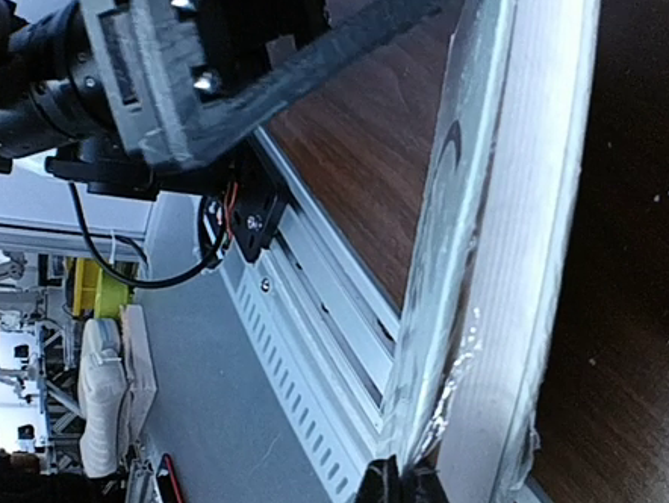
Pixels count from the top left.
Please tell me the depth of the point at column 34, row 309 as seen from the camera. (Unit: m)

About 1.149 metres.

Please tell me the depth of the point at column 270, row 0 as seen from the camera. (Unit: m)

About 0.137 metres.

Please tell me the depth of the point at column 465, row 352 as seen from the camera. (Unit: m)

About 0.087 metres.

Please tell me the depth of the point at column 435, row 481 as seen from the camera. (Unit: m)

About 0.085 metres.

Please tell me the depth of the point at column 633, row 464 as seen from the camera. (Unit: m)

About 0.154 metres.

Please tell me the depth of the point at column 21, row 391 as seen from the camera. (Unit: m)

About 3.284 metres.

